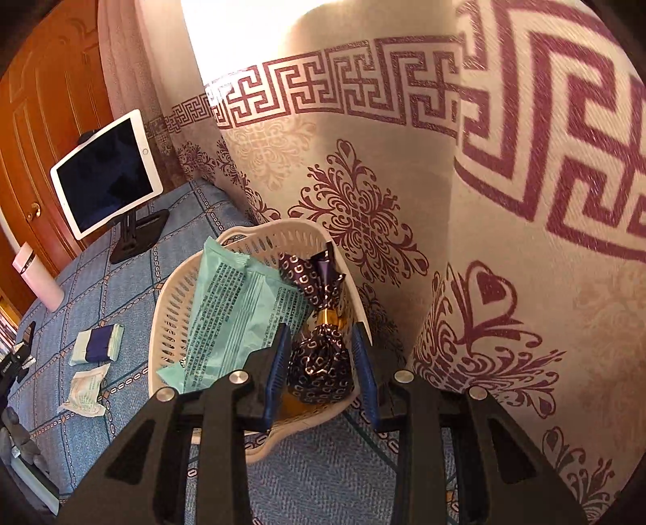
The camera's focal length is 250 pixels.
Camera-to-spot at pixel column 247, row 343 range, in cm?
Answer: Approx. 13.2 centimetres
Work out how far the spot at pixel column 226, row 300 is from the camera's viewpoint. Report lengths in cm.
Answer: Approx. 13.3 centimetres
Quick check: how far is the spot at pixel column 411, row 379 from the spot at pixel column 290, row 171, in cm?
Answer: Approx. 18.5 centimetres
The spot at pixel column 120, row 282 — depth, in cm?
Answer: Approx. 32.7 centimetres
How do the spot at pixel column 146, row 349 and the spot at pixel column 428, row 332 compare, which is closer to the camera?
Answer: The spot at pixel column 428, row 332
Less than 3 centimetres between the lens and the spot at pixel column 411, row 379? (Y/N)
Answer: N
camera to the spot at pixel column 290, row 171 distance pls
Report lengths in cm.
Answer: Approx. 20.3 centimetres
Estimate the true distance between the spot at pixel column 120, row 282 and the spot at pixel column 146, row 349. Report lengths in cm.
Answer: Approx. 18.4 centimetres
